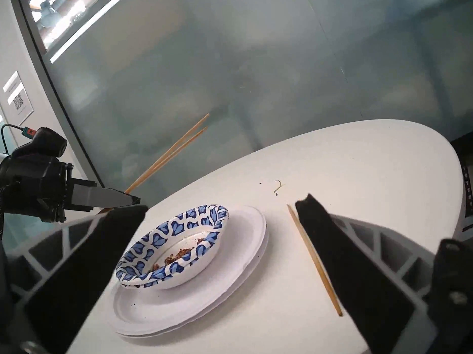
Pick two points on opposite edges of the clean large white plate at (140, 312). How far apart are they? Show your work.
Actual size ≈ 21.5 cm
Edges: (113, 328), (265, 230)
Apparent size = √((265 - 113)² + (328 - 230)²) = 181 px
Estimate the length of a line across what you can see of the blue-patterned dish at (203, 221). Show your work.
Actual size ≈ 15.6 cm
Edges: (121, 284), (227, 220)
Apparent size = √((227 - 121)² + (284 - 220)²) = 124 px
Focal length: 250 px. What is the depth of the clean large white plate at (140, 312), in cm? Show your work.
Depth = focal length × actual size / apparent size = 250 × 21.5 / 181 = 29.7 cm
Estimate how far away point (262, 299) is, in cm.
23.7
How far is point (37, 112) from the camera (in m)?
1.35
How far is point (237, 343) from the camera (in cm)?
19.7
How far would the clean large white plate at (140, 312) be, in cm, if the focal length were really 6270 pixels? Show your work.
Depth = focal length × actual size / apparent size = 6270 × 21.5 / 181 = 744.8 cm
